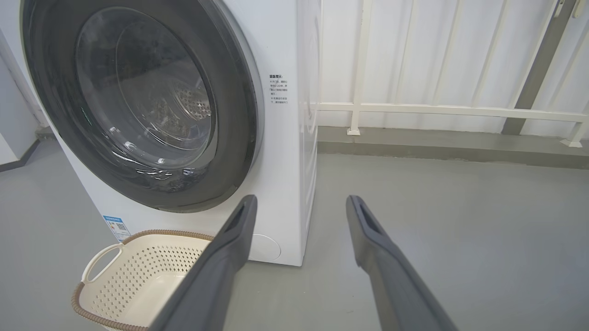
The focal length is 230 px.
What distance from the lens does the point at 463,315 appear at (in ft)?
1.521

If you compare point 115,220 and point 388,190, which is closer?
point 115,220

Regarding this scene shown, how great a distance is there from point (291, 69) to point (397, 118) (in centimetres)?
102.7

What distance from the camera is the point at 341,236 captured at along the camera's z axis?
68.1cm

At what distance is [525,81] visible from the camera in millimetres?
952

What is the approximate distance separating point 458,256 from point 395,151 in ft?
1.915

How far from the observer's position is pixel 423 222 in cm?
71.8

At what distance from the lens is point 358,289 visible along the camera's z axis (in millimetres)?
530

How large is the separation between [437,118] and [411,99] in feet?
0.724

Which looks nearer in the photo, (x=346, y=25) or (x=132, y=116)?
(x=132, y=116)

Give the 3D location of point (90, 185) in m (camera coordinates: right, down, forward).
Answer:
(-0.514, 0.053, 0.555)

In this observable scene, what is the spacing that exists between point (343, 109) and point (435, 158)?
1.679ft

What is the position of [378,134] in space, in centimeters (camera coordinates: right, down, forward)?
(44.3, -15.9, 118.6)

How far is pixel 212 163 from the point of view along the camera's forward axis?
0.412 metres

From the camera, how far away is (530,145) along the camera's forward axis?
1.037 m

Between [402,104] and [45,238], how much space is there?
1.490m

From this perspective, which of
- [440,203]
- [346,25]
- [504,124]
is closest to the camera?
[440,203]

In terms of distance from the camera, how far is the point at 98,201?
1.906ft

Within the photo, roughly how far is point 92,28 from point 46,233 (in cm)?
78.1

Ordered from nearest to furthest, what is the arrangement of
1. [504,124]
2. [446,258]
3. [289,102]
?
[289,102], [446,258], [504,124]

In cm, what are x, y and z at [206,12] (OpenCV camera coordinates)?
(-11.3, -19.7, 28.8)

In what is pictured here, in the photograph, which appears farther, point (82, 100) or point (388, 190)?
point (388, 190)

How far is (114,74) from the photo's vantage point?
1.401ft
